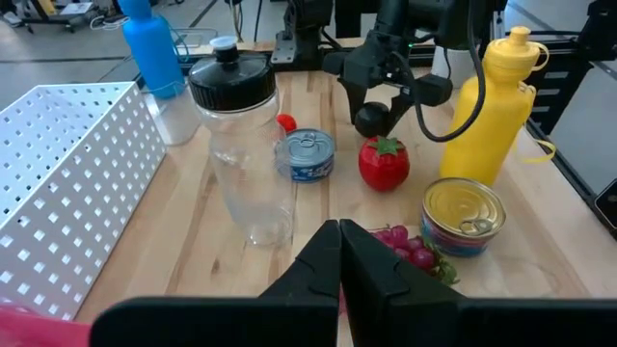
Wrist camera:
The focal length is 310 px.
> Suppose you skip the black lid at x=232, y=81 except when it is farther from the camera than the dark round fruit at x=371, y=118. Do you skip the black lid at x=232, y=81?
yes
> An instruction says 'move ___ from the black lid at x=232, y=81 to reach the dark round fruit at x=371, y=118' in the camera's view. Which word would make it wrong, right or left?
left
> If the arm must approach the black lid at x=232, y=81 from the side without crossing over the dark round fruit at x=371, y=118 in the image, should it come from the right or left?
left
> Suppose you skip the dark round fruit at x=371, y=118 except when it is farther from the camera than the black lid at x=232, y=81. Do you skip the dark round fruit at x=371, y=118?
no
